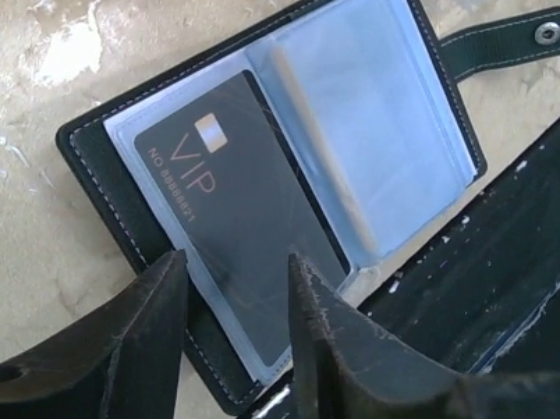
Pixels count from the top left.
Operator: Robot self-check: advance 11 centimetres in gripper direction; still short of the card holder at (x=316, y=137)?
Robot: No
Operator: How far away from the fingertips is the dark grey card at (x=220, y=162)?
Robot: 1.6 inches
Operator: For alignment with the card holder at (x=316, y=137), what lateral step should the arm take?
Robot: Right 1.1 inches
